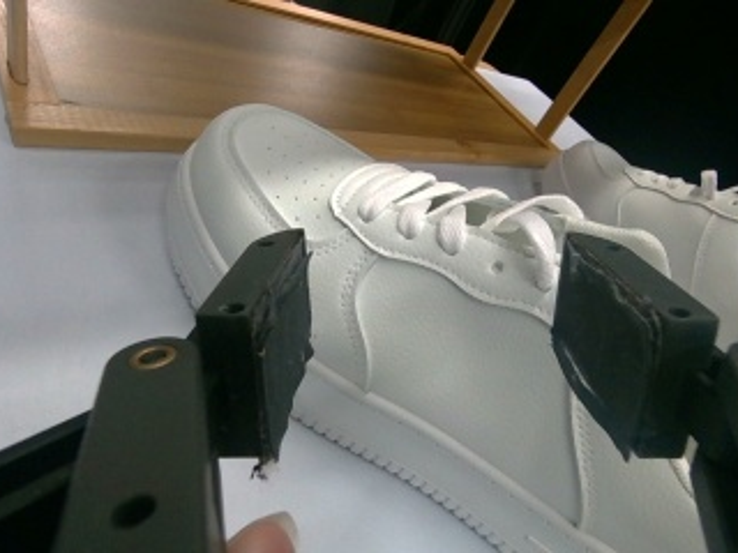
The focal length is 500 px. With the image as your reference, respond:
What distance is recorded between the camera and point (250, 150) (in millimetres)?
201

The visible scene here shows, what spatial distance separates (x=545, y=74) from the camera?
55.23 inches

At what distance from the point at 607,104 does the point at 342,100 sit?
3.663 ft

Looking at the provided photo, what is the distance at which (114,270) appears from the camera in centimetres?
20.3

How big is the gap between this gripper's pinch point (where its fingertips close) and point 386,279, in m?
0.068

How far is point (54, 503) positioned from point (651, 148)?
4.534ft

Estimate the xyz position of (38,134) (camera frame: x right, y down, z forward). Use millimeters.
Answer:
(-145, -62, 229)

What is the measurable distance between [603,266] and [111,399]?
3.30 inches

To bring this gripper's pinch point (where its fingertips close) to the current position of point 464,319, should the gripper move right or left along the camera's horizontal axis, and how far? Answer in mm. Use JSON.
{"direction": "right", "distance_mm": 20}

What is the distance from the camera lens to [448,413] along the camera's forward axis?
0.557 feet

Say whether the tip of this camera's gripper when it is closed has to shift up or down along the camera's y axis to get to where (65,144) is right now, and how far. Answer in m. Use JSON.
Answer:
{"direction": "up", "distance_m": 0.056}

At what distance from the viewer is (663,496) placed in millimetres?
144

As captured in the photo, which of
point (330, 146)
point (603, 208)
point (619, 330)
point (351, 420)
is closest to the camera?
point (619, 330)

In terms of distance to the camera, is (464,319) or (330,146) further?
(330,146)

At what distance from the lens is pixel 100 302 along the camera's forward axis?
19.1 cm

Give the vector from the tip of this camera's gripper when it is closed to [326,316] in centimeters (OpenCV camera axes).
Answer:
(-2.7, 1.8, 6.7)

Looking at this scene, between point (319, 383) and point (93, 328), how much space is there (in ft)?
0.270

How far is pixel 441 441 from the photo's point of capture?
0.171 metres

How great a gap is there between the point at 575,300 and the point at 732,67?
1.288 m

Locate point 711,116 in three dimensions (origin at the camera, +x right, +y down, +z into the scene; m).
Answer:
(0.779, -0.365, 1.078)

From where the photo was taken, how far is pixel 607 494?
154mm

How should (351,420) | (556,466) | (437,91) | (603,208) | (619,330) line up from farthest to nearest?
(437,91), (603,208), (351,420), (556,466), (619,330)

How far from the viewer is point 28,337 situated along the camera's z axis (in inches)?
6.77

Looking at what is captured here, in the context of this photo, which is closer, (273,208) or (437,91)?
(273,208)

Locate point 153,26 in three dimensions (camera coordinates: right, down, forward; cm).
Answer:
(-14.2, -16.6, 34.1)

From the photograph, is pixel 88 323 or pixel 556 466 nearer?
pixel 556 466

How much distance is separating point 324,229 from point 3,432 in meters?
0.113
